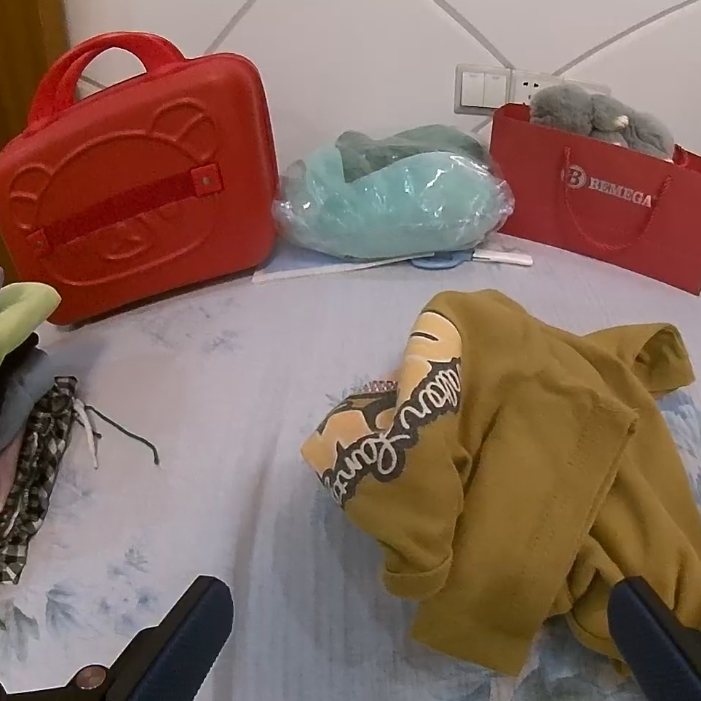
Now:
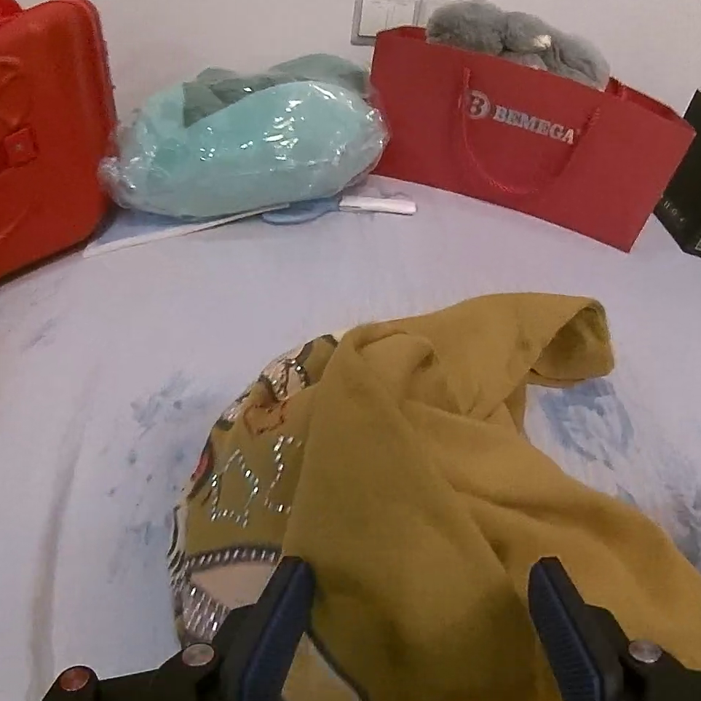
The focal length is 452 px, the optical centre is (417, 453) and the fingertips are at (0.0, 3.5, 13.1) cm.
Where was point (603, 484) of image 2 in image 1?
[688, 466]
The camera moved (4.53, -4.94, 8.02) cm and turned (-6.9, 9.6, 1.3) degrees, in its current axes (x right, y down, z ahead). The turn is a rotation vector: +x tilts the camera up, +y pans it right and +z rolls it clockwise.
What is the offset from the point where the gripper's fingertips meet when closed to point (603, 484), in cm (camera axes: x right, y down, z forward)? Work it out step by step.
In image 1: (688, 466)
Lens distortion: noticeable, but triangulation still works here
Without the rotation = (688, 466) rotated by (6.9, -9.6, -1.3) degrees = (594, 408)
Disparity in y = 408 - 484 = -76 px
Pixels from centre = 408 - 453 = -45 px
Depth = (focal length * move down - pixels from centre * move ahead) / disparity = (452 * (-4.94) - (-45) * 8.02) / (-76) = (-2232.88 - (-360.9)) / (-76) = -1871.98 / (-76) = 24.6 cm
Right of the camera: about 10.8 cm
Down from the camera: about 1.8 cm
From the fingertips = (right, down, depth) - fingertips = (10.8, 1.8, 24.6) - (0.0, 3.5, 13.1) = (10.8, -1.7, 11.5) cm
If I closed now, would that point be between the fingertips? no
